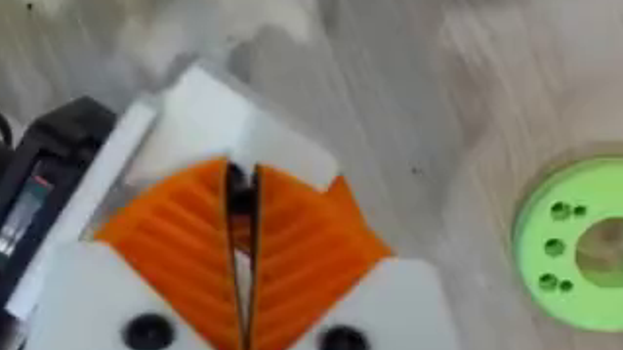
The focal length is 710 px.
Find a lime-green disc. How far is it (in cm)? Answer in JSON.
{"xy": [610, 243], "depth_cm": 36.8}
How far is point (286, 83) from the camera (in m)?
0.373
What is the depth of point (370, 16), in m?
0.359
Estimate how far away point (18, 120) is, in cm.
40.0
